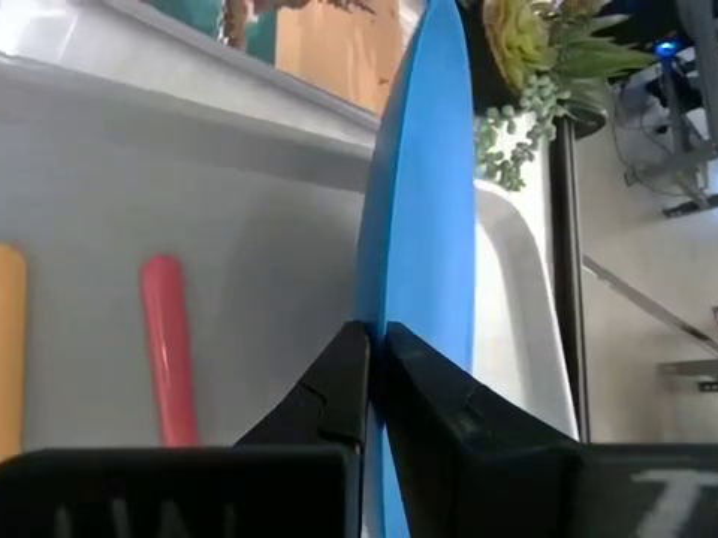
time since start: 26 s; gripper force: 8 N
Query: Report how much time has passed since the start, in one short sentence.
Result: 26 seconds have passed since the start.
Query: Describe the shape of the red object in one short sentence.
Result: It is long and thin with a rounded end.
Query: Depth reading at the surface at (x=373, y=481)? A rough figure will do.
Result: 0.10 m
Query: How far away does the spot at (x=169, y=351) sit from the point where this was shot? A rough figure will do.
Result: 0.21 m
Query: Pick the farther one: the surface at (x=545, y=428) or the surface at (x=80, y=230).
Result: The surface at (x=80, y=230)
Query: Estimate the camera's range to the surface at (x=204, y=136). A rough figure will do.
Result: 0.24 m
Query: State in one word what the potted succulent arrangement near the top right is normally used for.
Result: Decoration
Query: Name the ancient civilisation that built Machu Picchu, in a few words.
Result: The Inca civilisation
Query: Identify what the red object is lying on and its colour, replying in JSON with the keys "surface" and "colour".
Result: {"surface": "tray", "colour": "grey"}
